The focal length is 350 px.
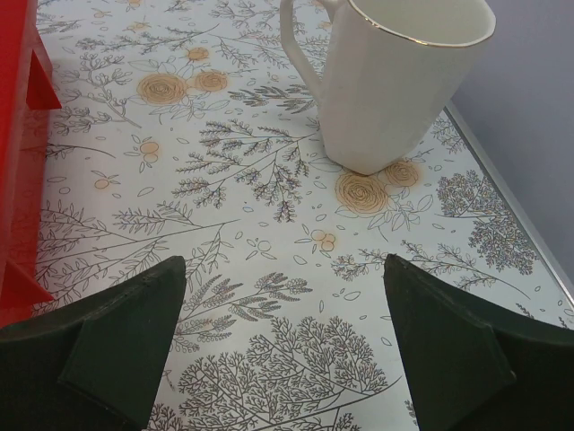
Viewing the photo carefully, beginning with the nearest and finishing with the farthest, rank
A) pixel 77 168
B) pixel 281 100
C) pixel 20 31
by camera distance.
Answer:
pixel 20 31 < pixel 77 168 < pixel 281 100

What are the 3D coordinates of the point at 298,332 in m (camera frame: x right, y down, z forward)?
(0.006, 0.063, 0.198)

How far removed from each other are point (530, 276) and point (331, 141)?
16.6 centimetres

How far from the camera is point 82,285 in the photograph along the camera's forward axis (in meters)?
0.195

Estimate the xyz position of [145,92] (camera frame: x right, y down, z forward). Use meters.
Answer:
(-0.115, -0.103, 0.283)

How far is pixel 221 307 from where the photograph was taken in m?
0.200

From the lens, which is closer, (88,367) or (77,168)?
(88,367)

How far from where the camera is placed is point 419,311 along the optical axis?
0.359ft

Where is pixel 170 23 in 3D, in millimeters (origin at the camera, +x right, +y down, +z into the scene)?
(-113, -189, 337)

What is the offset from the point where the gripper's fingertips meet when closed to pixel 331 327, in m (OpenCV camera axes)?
(0.027, 0.043, 0.053)

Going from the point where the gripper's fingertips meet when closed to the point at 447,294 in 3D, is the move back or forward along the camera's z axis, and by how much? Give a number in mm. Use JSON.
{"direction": "back", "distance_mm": 49}

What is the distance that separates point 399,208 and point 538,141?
13.9 centimetres

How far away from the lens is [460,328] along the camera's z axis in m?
0.083

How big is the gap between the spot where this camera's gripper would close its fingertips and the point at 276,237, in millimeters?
80

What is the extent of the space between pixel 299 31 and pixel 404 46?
0.731ft

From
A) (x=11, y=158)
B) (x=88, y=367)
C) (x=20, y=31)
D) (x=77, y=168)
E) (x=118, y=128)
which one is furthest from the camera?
(x=118, y=128)

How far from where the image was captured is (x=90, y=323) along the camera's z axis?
79 mm

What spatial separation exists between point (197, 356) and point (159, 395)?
0.082 ft

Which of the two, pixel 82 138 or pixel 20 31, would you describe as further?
pixel 82 138

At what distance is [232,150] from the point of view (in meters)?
0.263

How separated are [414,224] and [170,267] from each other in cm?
17.9

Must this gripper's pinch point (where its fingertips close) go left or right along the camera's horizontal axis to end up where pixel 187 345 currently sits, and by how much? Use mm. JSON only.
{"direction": "left", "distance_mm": 51}

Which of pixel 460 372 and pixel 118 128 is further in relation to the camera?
pixel 118 128

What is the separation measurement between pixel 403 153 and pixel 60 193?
0.230m

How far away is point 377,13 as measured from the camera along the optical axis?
226mm

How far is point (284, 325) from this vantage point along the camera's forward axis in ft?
0.652

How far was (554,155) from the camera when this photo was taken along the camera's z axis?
274 mm
